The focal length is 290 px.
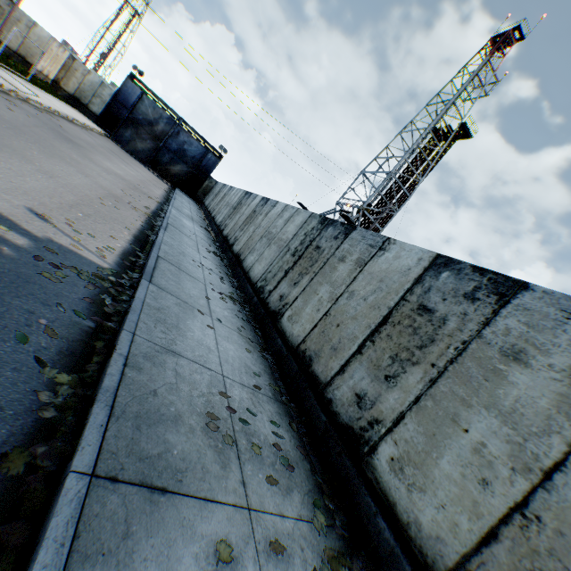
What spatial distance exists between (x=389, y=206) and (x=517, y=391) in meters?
19.4

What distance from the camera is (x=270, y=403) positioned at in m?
4.41

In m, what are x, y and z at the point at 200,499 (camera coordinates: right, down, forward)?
(-0.68, 1.70, 2.27)

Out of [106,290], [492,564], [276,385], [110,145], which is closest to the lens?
[492,564]

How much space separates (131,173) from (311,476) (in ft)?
62.9

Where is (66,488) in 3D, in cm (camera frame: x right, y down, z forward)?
(-133, 123, 173)

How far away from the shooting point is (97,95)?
27422 mm

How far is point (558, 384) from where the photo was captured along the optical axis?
2.64m

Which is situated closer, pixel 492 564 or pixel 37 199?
pixel 492 564

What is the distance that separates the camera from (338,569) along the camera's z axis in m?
2.58

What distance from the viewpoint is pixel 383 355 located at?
4164 mm

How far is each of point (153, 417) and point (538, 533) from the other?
131 inches

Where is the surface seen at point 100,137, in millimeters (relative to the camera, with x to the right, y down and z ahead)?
(-14458, -11532, 22297)

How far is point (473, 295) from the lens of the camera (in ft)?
12.0

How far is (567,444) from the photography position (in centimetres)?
239

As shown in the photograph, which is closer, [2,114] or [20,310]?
[20,310]

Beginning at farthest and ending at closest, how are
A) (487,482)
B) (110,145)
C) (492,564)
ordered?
(110,145), (487,482), (492,564)

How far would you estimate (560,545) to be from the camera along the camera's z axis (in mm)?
2143

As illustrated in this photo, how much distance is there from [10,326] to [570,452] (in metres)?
5.01

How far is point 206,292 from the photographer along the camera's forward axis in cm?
695

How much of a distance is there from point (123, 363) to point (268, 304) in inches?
189

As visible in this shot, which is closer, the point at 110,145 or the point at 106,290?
the point at 106,290

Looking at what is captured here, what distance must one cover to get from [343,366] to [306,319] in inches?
63.0
